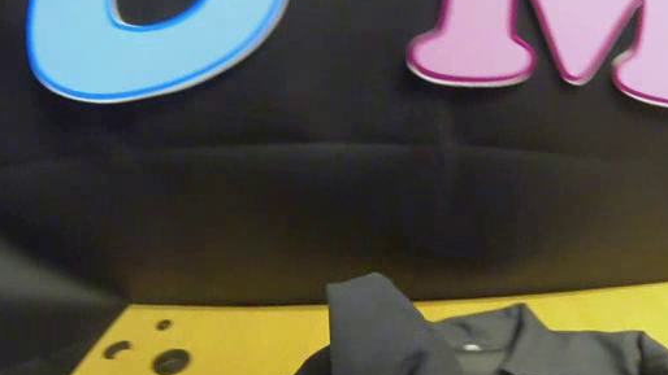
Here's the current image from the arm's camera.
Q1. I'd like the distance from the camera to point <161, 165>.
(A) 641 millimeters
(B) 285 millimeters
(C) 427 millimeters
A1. (C)

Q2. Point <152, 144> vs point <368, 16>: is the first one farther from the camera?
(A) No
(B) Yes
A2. (B)

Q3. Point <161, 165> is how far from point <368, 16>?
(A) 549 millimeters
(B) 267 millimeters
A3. (B)

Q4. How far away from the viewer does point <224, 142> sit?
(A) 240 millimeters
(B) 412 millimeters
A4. (B)

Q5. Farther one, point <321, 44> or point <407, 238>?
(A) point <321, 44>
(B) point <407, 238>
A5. (B)

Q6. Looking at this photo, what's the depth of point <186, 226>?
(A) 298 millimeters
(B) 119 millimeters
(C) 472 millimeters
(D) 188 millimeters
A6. (C)

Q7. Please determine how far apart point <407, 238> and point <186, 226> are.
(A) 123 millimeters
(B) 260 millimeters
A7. (B)

